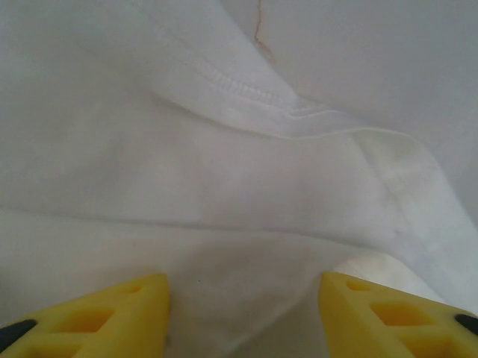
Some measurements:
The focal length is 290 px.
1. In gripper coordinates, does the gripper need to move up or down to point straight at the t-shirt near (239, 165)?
up
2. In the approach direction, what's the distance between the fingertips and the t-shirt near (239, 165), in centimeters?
3.4 cm
